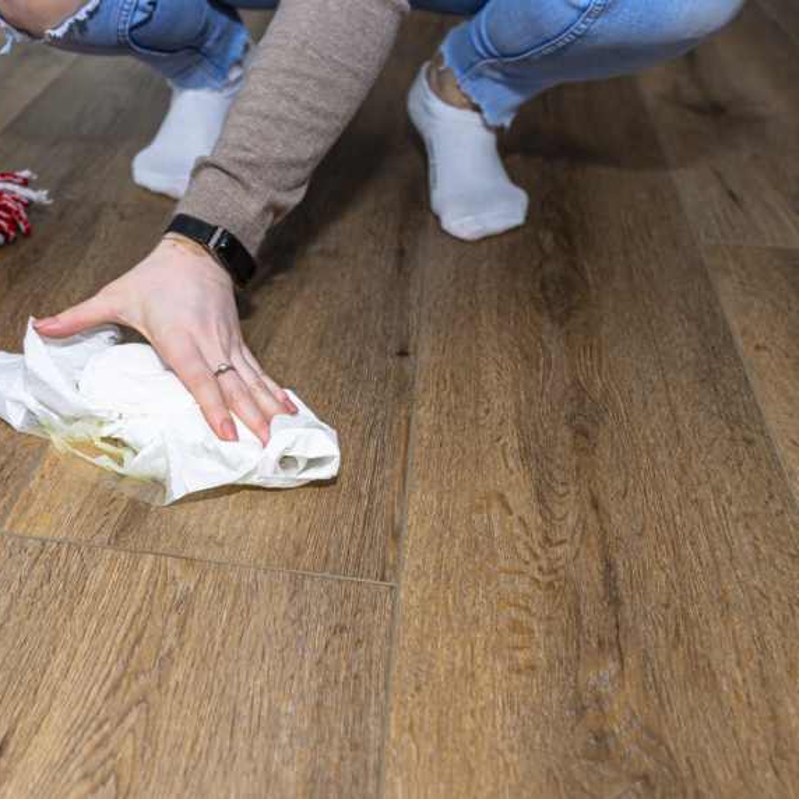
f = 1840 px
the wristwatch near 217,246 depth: 106.9 cm
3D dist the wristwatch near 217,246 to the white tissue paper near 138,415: 11.4 cm
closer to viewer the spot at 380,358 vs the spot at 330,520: the spot at 330,520
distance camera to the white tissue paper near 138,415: 103.2 cm
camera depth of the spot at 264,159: 107.7 cm
